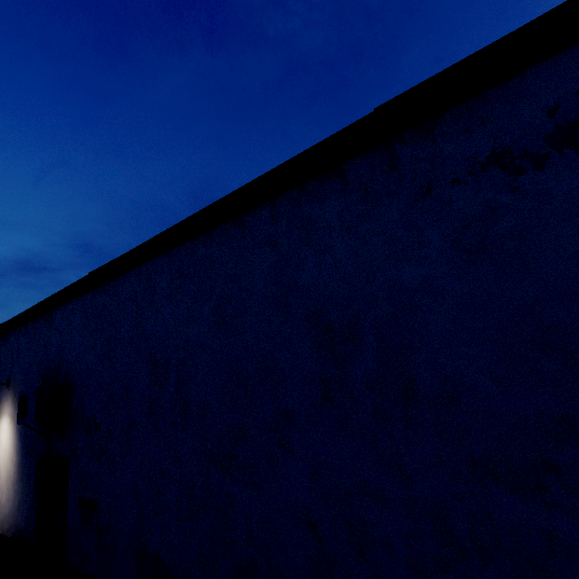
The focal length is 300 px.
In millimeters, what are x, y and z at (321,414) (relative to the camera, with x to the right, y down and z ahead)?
(269, 1056, 2527)

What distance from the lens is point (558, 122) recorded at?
189 cm

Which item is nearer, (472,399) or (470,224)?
(472,399)

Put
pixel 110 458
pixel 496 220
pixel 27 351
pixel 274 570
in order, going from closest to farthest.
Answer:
pixel 496 220, pixel 274 570, pixel 110 458, pixel 27 351

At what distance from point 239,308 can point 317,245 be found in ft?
3.59

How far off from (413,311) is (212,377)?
2.22 meters

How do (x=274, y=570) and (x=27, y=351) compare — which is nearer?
(x=274, y=570)

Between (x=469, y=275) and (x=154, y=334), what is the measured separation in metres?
3.67

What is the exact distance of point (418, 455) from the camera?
2.09 m

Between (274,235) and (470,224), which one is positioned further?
(274,235)

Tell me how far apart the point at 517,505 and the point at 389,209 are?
2120mm

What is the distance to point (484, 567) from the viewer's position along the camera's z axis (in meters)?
1.81

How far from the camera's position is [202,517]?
3.10m

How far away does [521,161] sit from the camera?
6.47 feet

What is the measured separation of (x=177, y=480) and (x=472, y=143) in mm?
4297

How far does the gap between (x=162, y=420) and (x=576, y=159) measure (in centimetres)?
448

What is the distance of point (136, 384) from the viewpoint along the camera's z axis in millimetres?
4050

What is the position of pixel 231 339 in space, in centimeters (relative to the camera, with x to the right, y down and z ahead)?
(-62, 54, 320)

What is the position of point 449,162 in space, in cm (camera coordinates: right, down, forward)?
(121, -95, 222)

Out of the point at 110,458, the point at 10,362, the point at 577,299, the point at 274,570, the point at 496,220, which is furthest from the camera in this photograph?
the point at 10,362

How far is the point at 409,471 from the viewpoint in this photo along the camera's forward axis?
2.10m

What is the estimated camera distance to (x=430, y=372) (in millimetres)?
2110

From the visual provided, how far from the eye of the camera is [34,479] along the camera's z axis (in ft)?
17.6
